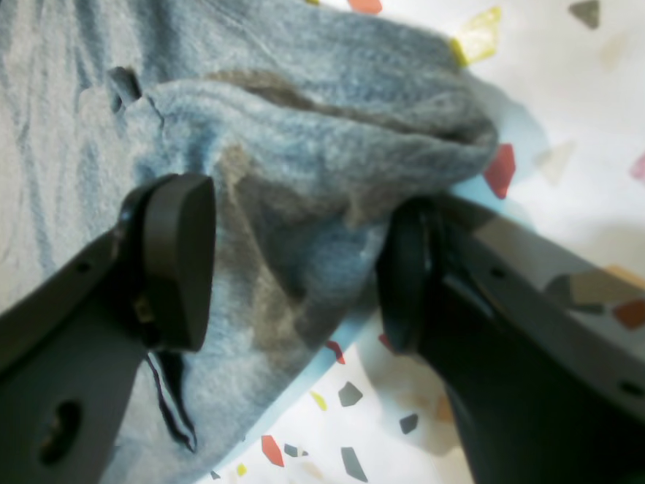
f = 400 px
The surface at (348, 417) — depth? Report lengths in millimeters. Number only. 142
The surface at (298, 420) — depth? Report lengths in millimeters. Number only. 151
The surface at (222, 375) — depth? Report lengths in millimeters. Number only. 144
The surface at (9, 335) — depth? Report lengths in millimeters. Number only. 58
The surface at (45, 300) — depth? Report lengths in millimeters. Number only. 67
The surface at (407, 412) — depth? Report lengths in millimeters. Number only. 128
